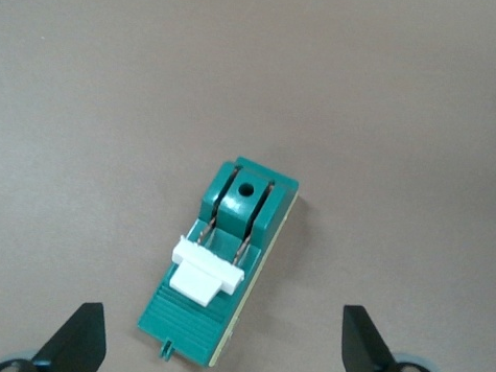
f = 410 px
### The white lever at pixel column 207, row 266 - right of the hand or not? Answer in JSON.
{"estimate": false}

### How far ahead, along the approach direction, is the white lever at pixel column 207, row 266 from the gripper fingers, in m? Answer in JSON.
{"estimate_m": 0.04}

